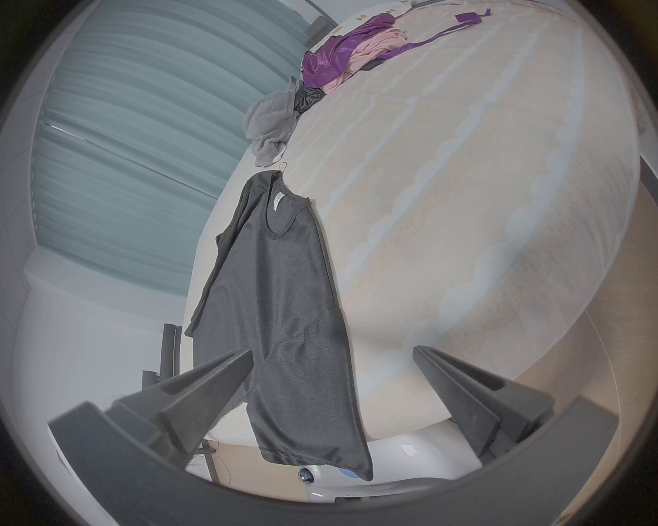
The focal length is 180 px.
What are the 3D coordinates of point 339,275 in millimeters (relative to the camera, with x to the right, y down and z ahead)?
(9, 11, 152)

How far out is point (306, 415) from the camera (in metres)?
0.122

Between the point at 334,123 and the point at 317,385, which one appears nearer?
the point at 317,385

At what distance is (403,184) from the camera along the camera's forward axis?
132mm

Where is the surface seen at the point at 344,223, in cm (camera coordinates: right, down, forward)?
(1.6, -3.7, 16.6)

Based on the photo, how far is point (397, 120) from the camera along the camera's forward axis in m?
0.156

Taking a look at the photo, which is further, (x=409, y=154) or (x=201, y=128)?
(x=201, y=128)

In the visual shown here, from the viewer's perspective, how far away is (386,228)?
5.21 inches

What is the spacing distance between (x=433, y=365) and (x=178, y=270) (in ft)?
8.629

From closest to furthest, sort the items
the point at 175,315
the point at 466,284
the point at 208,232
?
the point at 466,284, the point at 208,232, the point at 175,315

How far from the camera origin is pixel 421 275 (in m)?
0.104

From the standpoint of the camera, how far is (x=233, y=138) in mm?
1176

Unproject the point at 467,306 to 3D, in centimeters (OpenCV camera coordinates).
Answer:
(7.7, 2.4, 8.1)

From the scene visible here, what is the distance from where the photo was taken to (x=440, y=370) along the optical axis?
62 mm

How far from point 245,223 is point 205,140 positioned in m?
1.424

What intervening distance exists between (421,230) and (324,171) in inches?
6.49

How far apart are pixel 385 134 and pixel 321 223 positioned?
0.122 m

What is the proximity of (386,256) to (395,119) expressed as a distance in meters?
0.164

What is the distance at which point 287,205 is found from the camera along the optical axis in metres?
0.243

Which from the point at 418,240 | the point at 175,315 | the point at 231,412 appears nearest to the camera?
the point at 418,240

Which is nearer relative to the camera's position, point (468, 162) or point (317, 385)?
point (468, 162)

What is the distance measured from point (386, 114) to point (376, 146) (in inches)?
2.27

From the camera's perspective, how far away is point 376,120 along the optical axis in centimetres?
18.0
